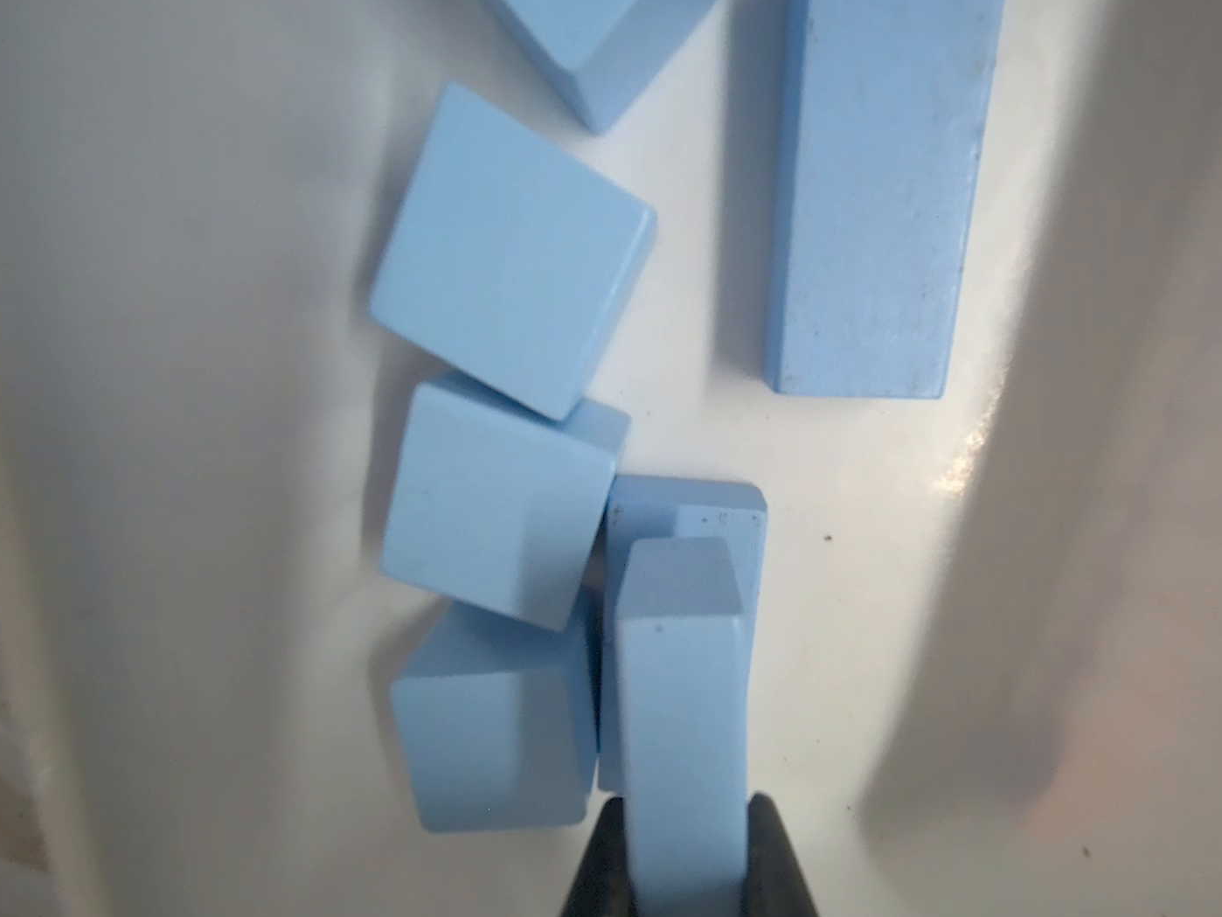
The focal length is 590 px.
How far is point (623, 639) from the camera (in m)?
0.065
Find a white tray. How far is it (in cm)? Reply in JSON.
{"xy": [1147, 660], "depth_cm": 11.2}
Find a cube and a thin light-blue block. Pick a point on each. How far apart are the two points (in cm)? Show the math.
Cube: pixel (500, 492), depth ≈ 8.7 cm
Thin light-blue block: pixel (890, 16), depth ≈ 8.4 cm
Difference in the image plane ≈ 8.5 cm
Depth difference = 8.7 - 8.4 = 0.3 cm
Total distance = √(difference in the image plane² + depth difference²) = √(8.5² + 0.3²) = 8.5 cm
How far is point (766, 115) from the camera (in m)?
0.099
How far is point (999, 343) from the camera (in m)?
0.110
